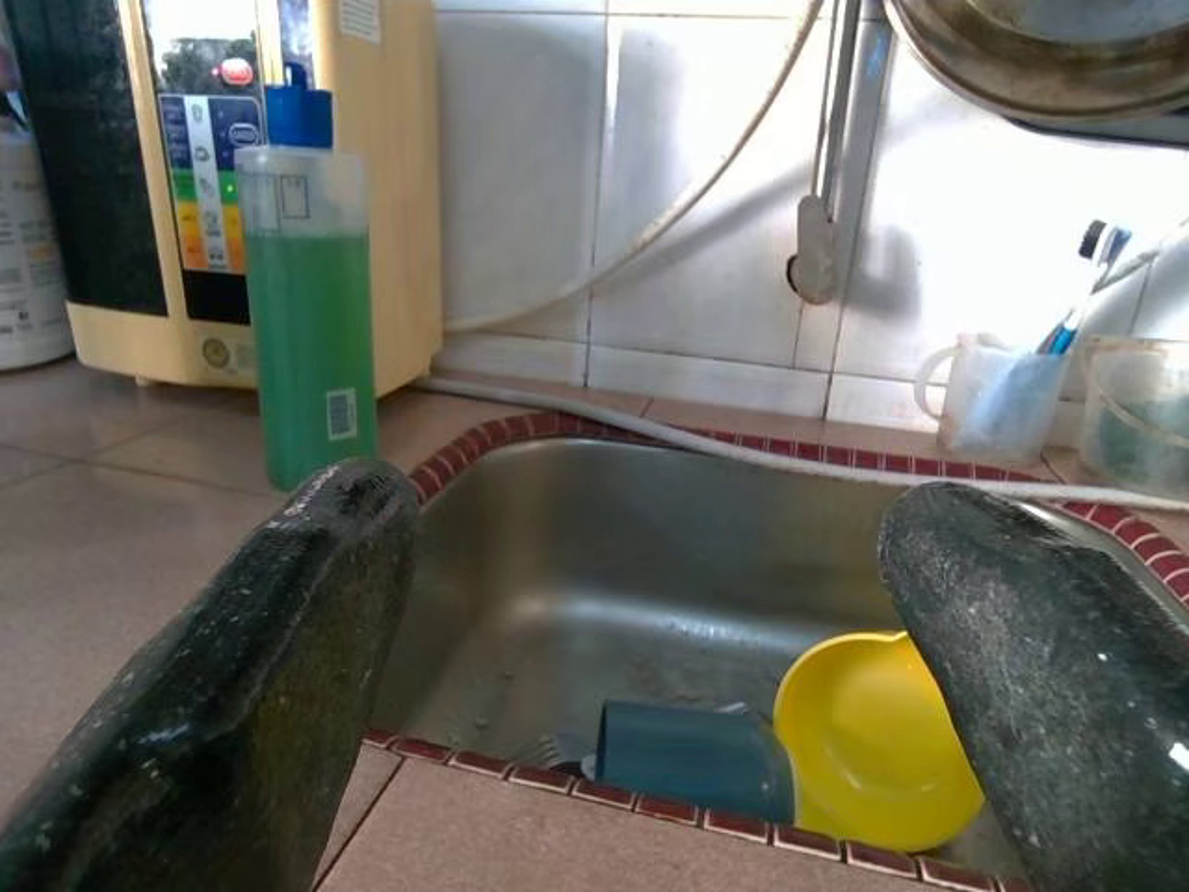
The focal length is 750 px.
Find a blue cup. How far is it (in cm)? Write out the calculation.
Position in the image: (699, 757)
Opposite edges: (601, 731), (791, 774)
Apparent size = √((791 - 601)² + (774 - 731)²) = 195 px
True size ≈ 9.5 cm
Distance = focal length × true size / apparent size = 750 × 9.5 / 195 = 36.5 cm
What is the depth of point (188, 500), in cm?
37.9
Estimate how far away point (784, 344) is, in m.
0.571
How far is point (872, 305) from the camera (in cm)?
54.8
